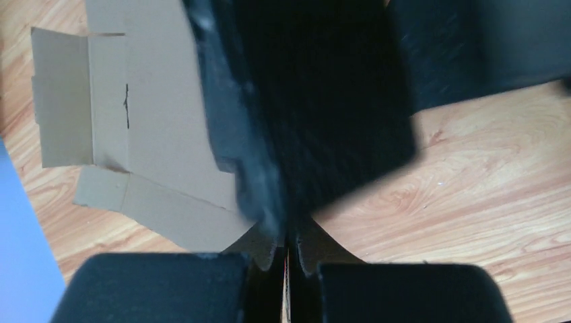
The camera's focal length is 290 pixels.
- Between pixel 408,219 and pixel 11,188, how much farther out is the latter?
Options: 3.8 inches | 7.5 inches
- 7.5 inches
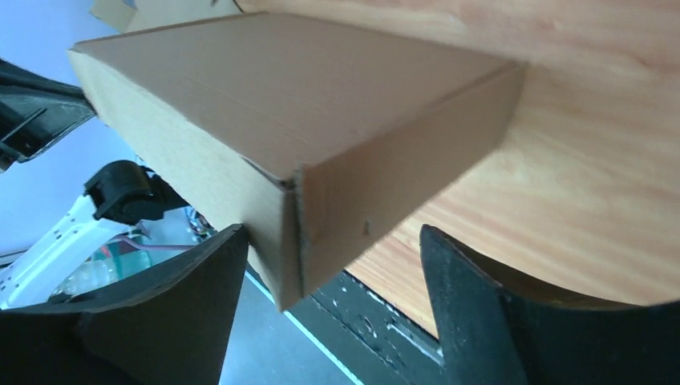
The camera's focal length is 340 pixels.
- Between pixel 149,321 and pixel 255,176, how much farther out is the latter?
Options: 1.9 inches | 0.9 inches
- 1.9 inches
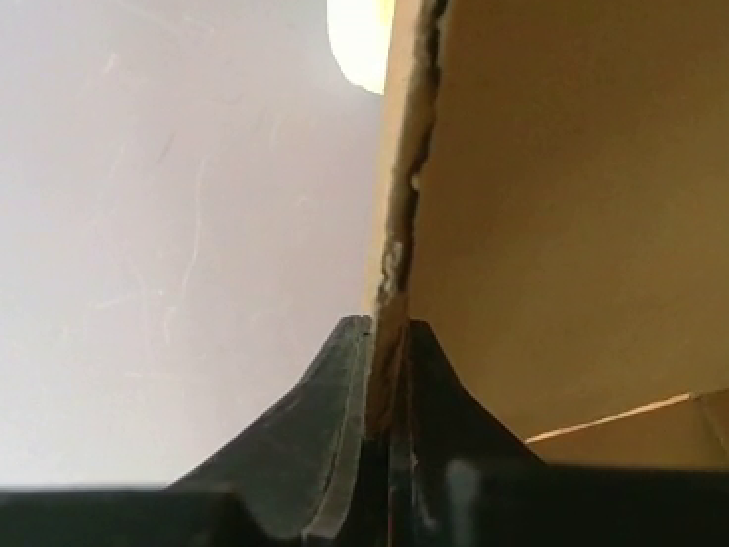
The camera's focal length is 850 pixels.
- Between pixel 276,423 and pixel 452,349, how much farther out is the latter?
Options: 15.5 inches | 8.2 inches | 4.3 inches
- 4.3 inches
